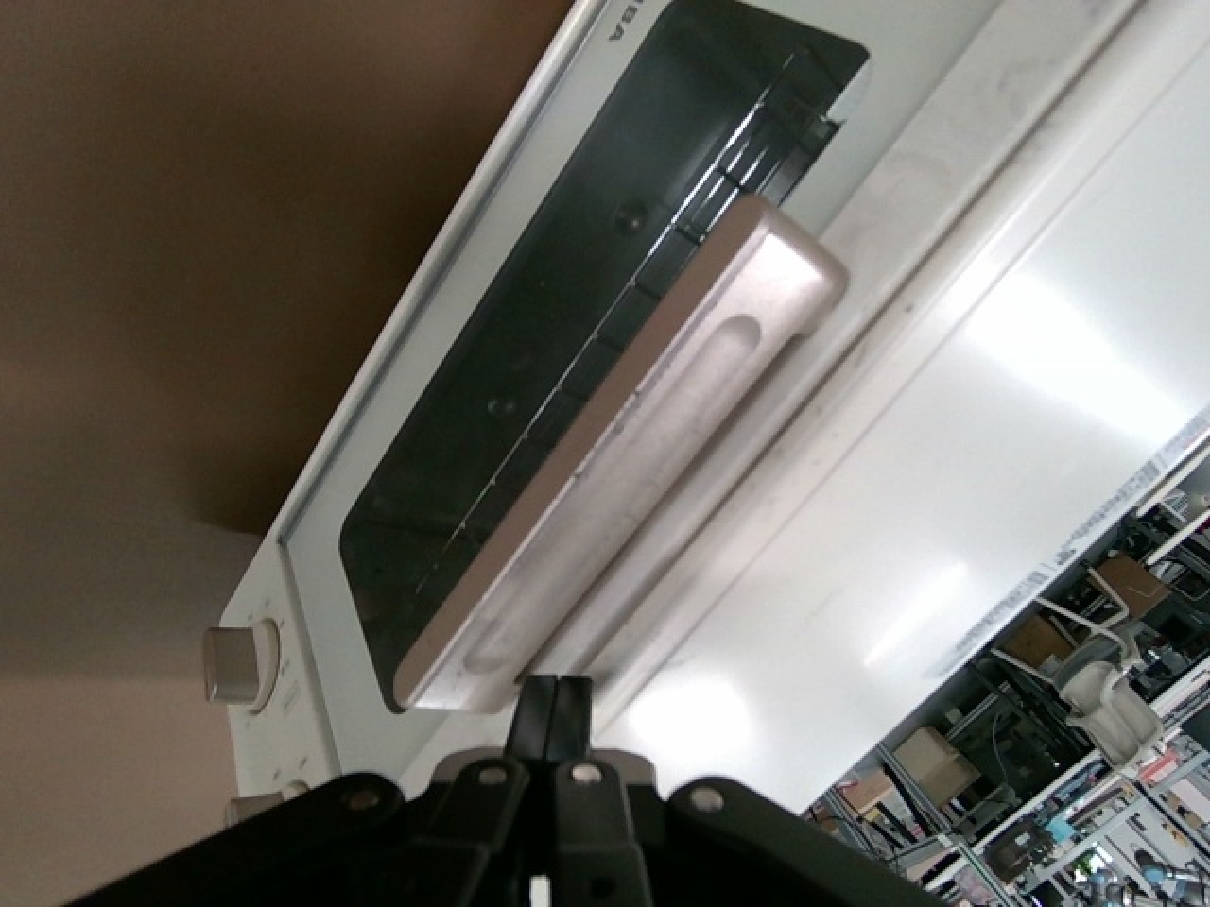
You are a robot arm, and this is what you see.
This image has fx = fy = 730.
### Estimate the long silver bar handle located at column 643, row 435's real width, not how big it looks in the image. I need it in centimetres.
2.6 centimetres

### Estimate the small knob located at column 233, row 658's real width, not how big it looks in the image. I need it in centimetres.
2.9 centimetres

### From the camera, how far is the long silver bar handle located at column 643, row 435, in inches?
5.7 inches

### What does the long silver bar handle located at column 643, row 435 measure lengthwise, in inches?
5.2 inches

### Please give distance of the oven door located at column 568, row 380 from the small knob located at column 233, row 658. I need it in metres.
0.172 metres

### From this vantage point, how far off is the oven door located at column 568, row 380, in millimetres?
263 millimetres

